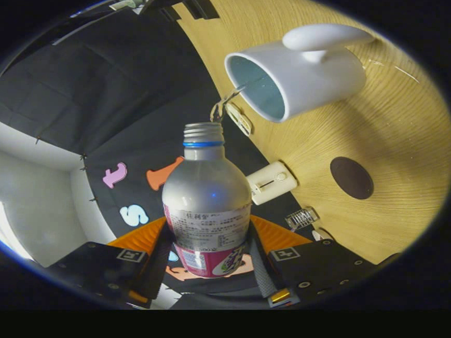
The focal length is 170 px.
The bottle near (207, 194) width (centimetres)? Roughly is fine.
Something like 6 cm.
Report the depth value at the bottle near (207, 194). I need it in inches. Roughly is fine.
It's about 4 in away.
